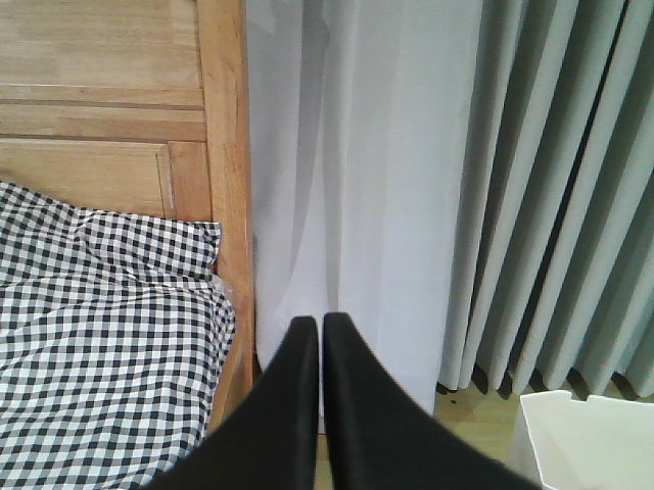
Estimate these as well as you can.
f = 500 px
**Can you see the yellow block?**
No.

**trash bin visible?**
Yes.

